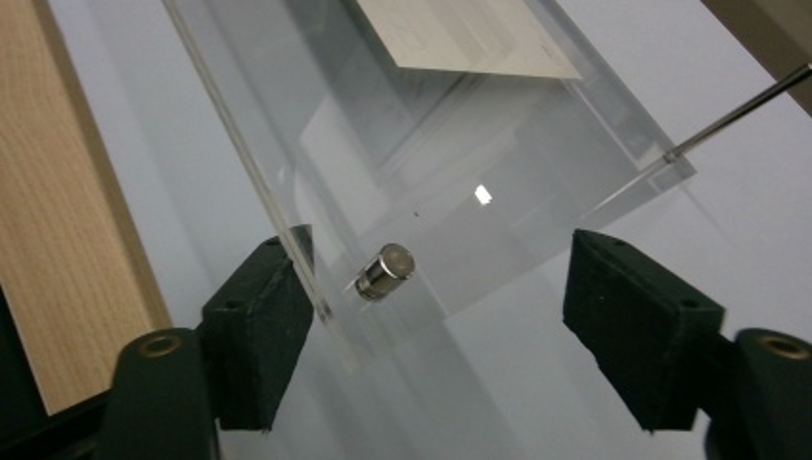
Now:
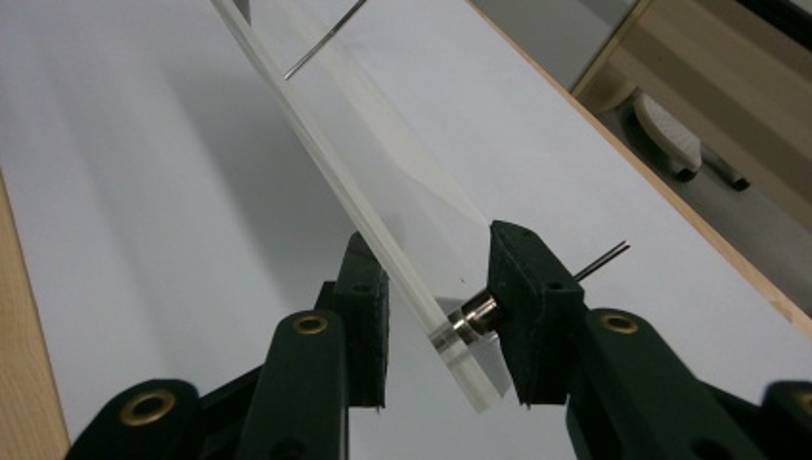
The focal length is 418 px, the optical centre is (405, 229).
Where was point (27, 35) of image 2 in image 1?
out of view
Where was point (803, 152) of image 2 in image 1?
out of view
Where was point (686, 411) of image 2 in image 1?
on the gripper
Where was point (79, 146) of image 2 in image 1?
out of view
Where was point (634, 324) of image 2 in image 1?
on the gripper
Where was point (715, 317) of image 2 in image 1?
out of view
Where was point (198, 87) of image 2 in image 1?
out of view
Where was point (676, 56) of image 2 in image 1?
out of view
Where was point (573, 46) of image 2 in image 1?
out of view
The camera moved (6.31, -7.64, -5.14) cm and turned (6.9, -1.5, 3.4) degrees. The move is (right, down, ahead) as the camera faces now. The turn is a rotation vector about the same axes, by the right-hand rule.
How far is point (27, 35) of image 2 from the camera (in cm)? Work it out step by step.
In image 1: out of view, so can't triangulate
Depth ≈ 28.1 cm
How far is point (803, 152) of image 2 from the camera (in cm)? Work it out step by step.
In image 1: out of view, so can't triangulate
Depth ≈ 107.3 cm
